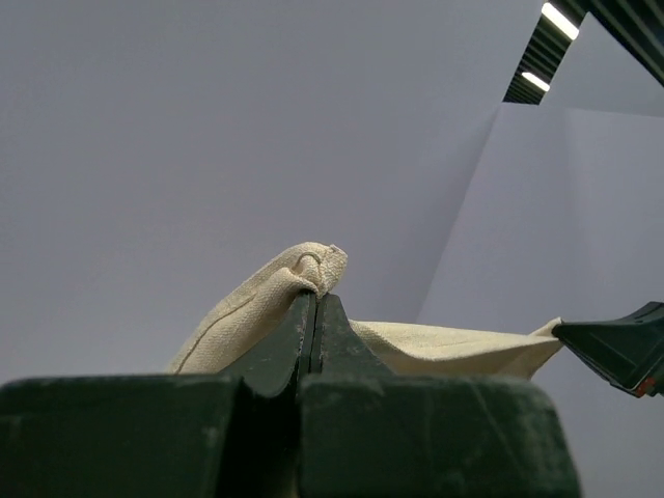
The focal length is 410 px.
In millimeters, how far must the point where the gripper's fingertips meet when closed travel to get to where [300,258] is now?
16

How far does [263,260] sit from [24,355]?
1.504 feet

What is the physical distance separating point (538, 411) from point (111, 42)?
72.0 cm

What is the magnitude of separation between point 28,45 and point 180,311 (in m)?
0.50

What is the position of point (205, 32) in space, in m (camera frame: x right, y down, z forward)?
(-0.202, -0.348, 0.630)

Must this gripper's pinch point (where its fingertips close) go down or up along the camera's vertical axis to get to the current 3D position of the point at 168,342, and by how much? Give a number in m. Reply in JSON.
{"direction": "down", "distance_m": 0.167}

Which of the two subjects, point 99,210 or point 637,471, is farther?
point 637,471

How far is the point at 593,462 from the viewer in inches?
31.54

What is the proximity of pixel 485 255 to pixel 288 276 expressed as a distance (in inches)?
39.26

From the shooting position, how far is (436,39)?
829mm

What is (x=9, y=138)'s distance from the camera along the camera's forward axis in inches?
22.83

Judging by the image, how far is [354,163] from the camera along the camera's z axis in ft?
2.85

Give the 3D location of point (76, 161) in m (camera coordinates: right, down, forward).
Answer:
(-0.405, -0.146, 0.629)

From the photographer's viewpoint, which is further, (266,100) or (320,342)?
(266,100)

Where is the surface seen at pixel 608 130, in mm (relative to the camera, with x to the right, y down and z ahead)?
(582, -265, 855)

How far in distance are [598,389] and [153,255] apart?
0.91 meters

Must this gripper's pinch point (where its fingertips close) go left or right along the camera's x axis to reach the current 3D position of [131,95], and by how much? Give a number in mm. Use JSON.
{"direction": "left", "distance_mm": 310}

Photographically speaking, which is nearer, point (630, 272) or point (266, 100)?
point (266, 100)

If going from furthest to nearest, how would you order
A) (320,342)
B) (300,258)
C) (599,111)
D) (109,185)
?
(599,111)
(109,185)
(300,258)
(320,342)

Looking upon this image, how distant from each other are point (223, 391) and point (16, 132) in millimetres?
731

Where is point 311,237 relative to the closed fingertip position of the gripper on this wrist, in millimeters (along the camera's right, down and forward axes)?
(-45, -55, 750)

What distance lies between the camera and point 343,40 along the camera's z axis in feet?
2.42

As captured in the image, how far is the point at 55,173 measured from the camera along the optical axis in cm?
62.4

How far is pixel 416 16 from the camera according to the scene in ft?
2.58

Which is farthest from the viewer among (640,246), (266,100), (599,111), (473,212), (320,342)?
(473,212)

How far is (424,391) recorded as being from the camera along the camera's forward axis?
0.03 m

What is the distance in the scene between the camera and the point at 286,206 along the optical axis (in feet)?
2.75
